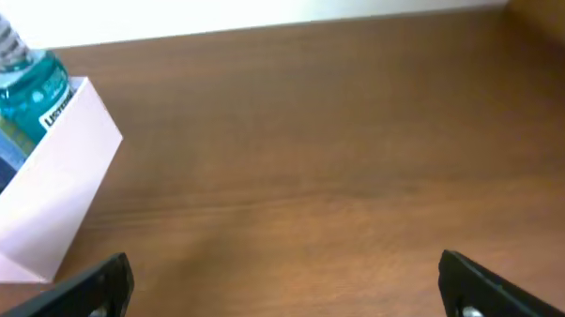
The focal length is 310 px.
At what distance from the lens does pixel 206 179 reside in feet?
1.152

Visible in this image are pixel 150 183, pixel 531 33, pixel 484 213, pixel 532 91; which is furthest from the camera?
pixel 531 33

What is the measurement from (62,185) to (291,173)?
0.762 ft

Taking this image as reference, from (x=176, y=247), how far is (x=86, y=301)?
9.27 inches

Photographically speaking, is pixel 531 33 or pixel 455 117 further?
pixel 531 33

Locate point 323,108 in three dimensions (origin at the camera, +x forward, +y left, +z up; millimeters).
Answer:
(431, -57, 71)

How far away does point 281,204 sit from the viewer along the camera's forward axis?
32.6 cm

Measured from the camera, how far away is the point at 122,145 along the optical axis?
15.43 inches

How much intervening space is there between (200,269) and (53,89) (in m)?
0.222

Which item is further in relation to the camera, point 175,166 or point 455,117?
point 455,117

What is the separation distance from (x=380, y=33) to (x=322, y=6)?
0.126 m

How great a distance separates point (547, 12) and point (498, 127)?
0.348 metres

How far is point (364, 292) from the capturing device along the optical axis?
26.4 cm

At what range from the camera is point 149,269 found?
28.2 centimetres

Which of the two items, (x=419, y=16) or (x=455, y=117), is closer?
(x=455, y=117)

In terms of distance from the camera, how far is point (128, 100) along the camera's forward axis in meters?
0.458

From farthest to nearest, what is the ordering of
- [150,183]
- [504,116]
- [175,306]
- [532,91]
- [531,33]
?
[531,33] > [532,91] > [504,116] > [150,183] > [175,306]

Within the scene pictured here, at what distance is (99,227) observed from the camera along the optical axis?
31.2cm

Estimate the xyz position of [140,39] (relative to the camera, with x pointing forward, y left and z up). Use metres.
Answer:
(0.588, 0.279, 0.233)

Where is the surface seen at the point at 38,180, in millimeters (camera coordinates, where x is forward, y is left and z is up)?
(259, 212, -19)

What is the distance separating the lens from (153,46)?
569 millimetres

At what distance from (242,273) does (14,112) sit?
25.0 centimetres

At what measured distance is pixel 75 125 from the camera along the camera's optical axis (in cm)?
30.6
